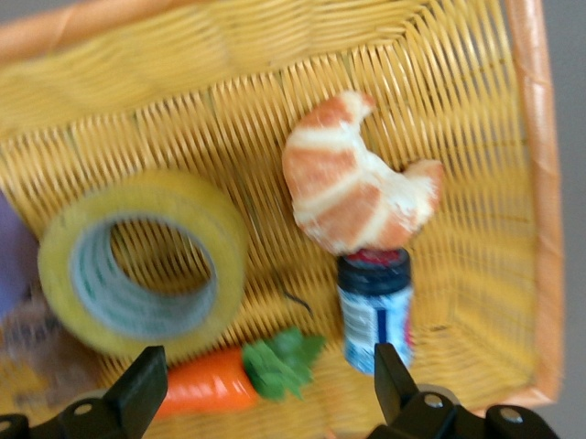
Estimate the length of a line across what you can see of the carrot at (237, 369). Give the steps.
Real span ≈ 4.3 cm
Edges: (233, 348), (246, 408)
Span in the image = √((246 − 233)² + (408 − 348)²) = 61 px
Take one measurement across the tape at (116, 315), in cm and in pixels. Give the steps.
Real span ≈ 11.0 cm
Edges: (40, 253), (244, 274)
Span in the image = √((244 − 40)² + (274 − 253)²) = 205 px
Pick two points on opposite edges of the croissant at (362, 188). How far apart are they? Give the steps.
Real span ≈ 9.1 cm
Edges: (296, 125), (412, 235)
Span in the image = √((412 − 296)² + (235 − 125)²) = 160 px
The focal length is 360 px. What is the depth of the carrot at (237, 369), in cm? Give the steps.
Distance = focal length × real span / span in the image = 360 × 4.3 / 61 = 25.4 cm
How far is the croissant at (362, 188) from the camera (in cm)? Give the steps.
Distance = focal length × real span / span in the image = 360 × 9.1 / 160 = 20.5 cm
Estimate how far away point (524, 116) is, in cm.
17.3
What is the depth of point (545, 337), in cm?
21.9
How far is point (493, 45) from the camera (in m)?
0.168
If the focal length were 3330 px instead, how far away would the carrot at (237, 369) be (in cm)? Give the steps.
Distance = focal length × real span / span in the image = 3330 × 4.3 / 61 = 234.7 cm
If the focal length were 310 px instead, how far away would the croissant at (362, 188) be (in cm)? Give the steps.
Distance = focal length × real span / span in the image = 310 × 9.1 / 160 = 17.6 cm
